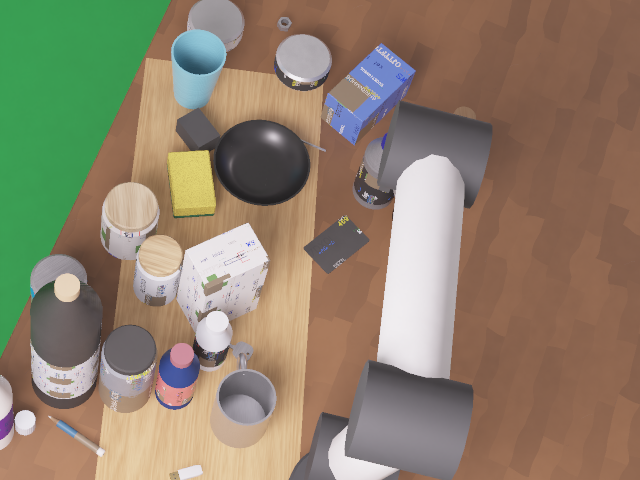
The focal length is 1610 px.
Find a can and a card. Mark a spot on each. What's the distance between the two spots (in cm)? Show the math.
Can: pixel (218, 20), depth ≈ 242.5 cm
Card: pixel (336, 244), depth ≈ 233.0 cm
Difference across the image ≈ 38.0 cm
Depth difference = 242.5 - 233.0 = 9.5 cm
Total distance = √(difference across the image² + depth difference²) = √(38.0² + 9.5²) = 39.2 cm
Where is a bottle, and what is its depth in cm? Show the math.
Location: (177, 377)
Opposite edges: (158, 371), (196, 380)
Size in pixels = √((196 - 158)² + (380 - 371)²) = 39 px
Real size ≈ 5.1 cm
Distance = focal length · real size / size in pixels = 1610 · 5.1 / 39 = 210.5 cm
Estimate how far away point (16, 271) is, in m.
3.243
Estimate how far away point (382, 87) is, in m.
2.374
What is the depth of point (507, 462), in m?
2.226
